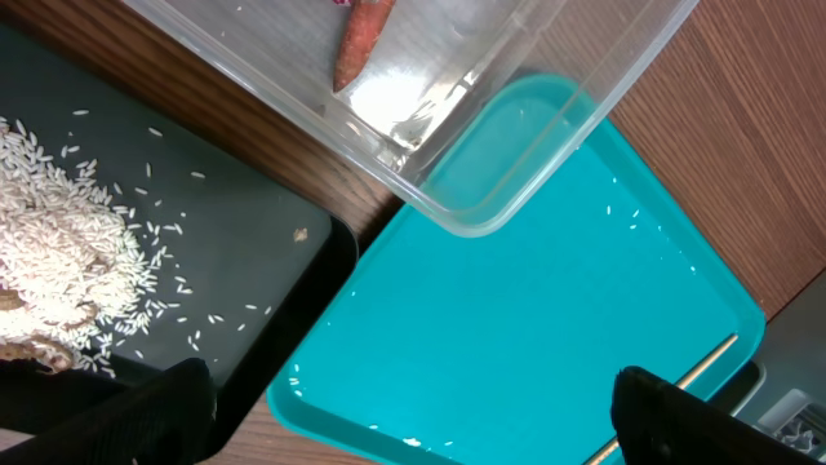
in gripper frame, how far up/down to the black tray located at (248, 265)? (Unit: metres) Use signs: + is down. 0.057
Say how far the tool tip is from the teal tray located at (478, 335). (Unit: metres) 0.245
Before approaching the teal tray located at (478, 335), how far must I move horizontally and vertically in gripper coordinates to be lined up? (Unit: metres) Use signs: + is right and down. [0.051, 0.145]
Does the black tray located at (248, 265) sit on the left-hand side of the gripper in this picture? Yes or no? Yes
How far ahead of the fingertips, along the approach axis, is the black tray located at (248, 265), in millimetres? 150
